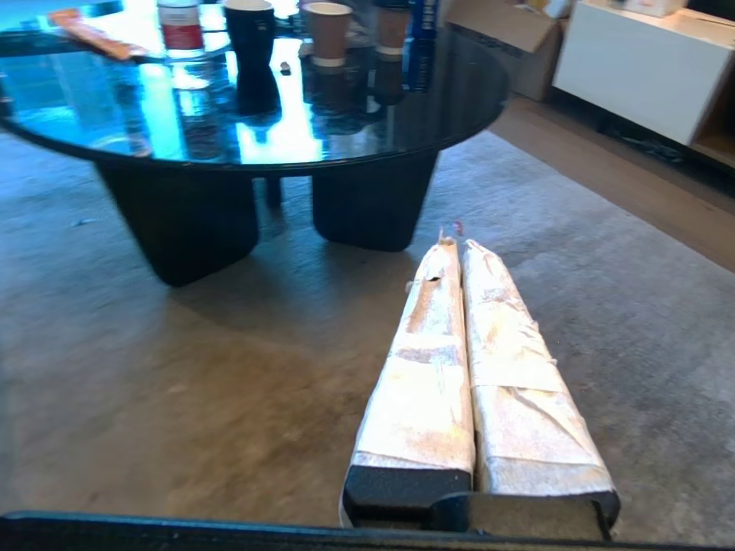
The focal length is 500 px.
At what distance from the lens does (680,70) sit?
1.463m

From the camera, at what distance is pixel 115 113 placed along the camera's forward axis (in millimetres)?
725

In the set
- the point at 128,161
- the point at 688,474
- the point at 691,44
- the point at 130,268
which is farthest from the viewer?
the point at 691,44

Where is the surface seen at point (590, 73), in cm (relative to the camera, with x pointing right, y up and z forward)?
(81.3, 73.7, 173.2)

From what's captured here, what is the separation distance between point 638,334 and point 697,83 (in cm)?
94.2

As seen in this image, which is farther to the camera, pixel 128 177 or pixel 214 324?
pixel 214 324

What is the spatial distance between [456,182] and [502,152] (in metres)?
0.290

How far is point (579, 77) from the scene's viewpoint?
1776mm

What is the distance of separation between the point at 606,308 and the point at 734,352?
27.5 cm

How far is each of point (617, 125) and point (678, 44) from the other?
0.395m

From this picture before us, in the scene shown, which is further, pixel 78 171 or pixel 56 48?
pixel 78 171

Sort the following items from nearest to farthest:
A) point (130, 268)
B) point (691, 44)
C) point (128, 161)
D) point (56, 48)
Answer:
point (128, 161) → point (56, 48) → point (130, 268) → point (691, 44)

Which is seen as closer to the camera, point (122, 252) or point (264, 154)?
point (264, 154)

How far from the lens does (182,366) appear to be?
3.010 feet

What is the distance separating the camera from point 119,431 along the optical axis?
81.8 cm

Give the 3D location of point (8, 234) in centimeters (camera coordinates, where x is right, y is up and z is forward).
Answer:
(-80.8, 9.2, 119.3)

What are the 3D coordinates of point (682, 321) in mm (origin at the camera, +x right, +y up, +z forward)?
(708, -104, 1044)

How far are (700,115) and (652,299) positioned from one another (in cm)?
76.4

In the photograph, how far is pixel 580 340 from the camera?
0.990 meters

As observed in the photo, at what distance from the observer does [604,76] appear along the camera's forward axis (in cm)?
169.0

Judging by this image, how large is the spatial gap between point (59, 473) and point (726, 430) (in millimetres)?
1110

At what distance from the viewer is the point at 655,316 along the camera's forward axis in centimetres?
105.4

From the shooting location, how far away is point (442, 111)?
79.8cm
